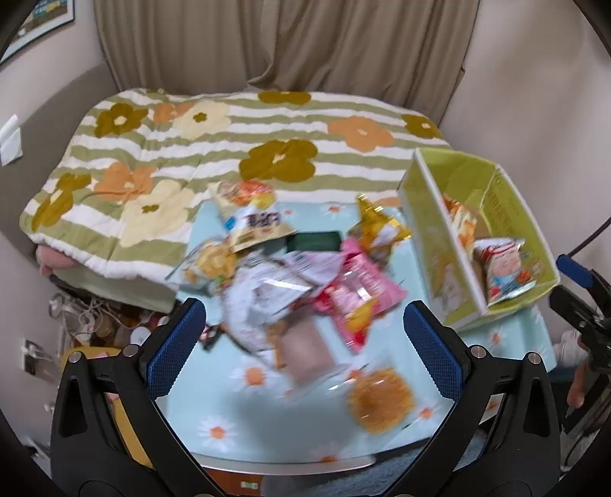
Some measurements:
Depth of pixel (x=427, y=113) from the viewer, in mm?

1281 mm.

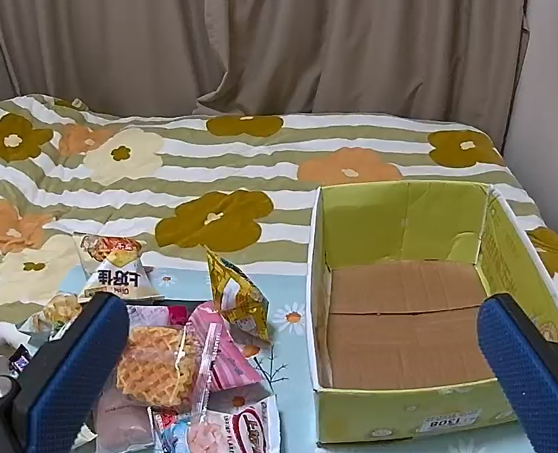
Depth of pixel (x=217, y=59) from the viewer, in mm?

1389 mm.

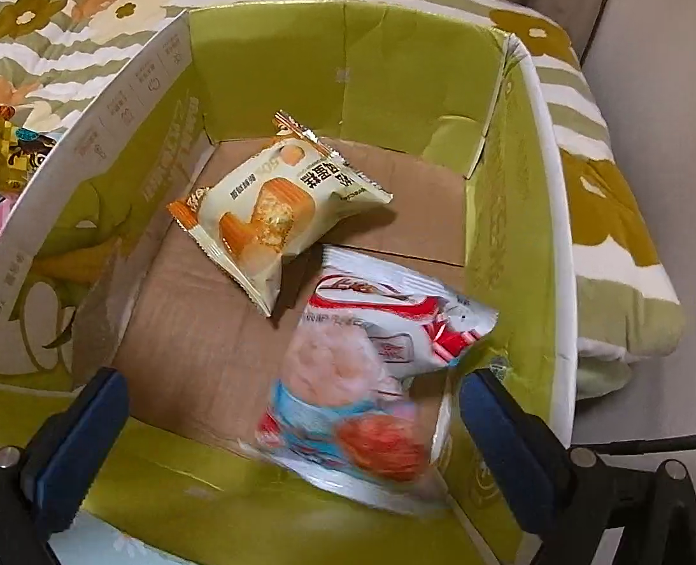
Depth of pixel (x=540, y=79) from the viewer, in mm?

638 mm.

